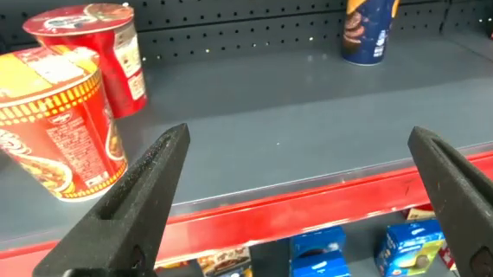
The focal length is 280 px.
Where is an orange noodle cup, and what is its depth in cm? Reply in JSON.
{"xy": [56, 120], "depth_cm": 18.1}
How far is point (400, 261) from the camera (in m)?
0.534
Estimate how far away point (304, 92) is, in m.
0.357
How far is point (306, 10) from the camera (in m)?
0.429
